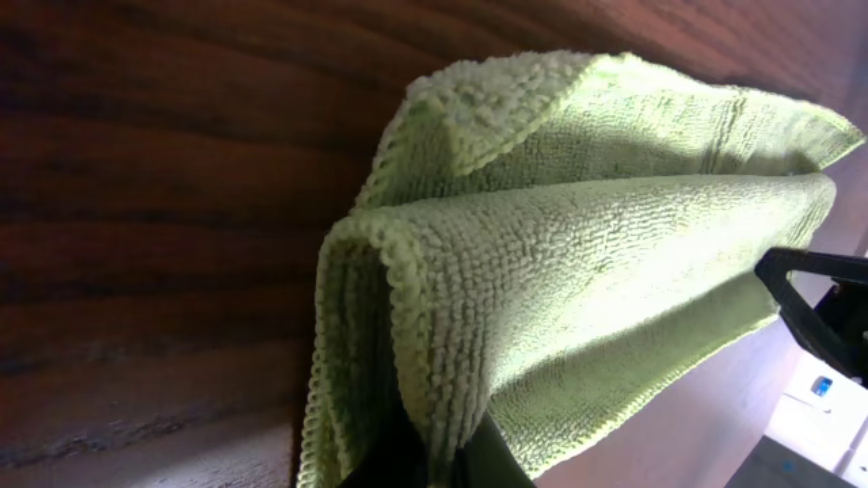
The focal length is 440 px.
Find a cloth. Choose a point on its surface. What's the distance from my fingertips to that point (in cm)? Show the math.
Where the fingertips would meet: pixel (432, 400), depth ~ 9.5 cm
Cloth: pixel (589, 187), depth ~ 10.6 cm
Forward = object depth - fingertip depth = 10.6 - 9.5 = 1.1 cm
Right of the fingertips ~ 3.7 cm
Down from the fingertips ~ -4.7 cm
Total distance = sqrt(forward**2 + right**2 + down**2) = sqrt(1.1**2 + 3.7**2 + (-4.7)**2) = 6.1 cm
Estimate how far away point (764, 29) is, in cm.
16.3
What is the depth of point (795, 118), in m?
0.201
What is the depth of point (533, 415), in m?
0.121
